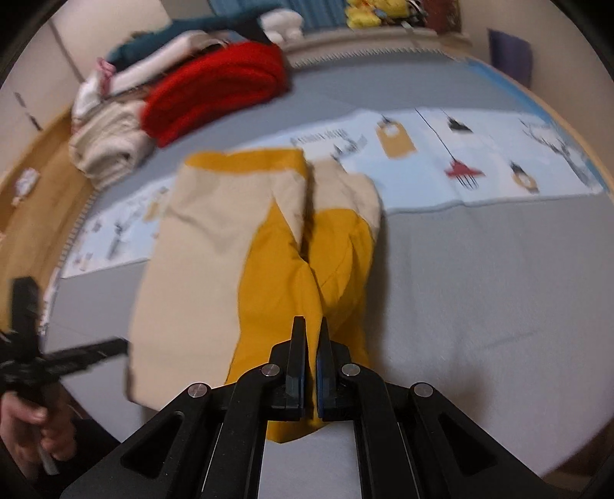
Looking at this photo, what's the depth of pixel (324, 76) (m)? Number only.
0.693
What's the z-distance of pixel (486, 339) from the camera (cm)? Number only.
18.0
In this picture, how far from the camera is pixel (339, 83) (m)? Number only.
0.609
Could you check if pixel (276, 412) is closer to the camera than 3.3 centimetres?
nope
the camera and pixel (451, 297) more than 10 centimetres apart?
yep
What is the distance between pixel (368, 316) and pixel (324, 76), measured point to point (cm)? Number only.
87.6
